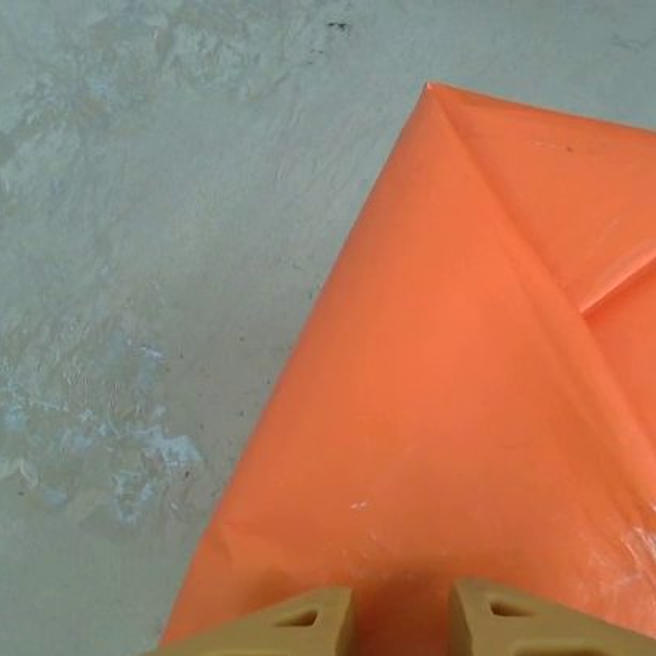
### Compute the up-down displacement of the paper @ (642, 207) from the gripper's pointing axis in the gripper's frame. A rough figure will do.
5 cm up.

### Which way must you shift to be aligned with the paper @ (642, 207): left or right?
Right.

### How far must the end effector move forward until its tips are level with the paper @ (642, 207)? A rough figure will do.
4 cm.

